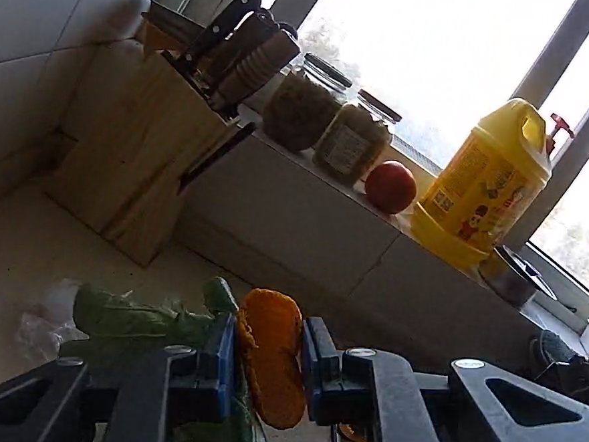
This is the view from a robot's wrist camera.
Hit the yellow bottle @ (493, 187) sideways toward the nearest side edge of the frame. Which way is that, left or right? Return JSON. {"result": "right"}
From the camera's view, to catch the yellow bottle @ (493, 187) before it topples sideways into the tomato @ (391, 185), put the support on its right or left side? Return JSON. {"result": "left"}
If you counted objects on each side of the photo's vertical midline, which side's count, left or right, would leave out the tomato @ (391, 185)? Return JSON. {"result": "left"}
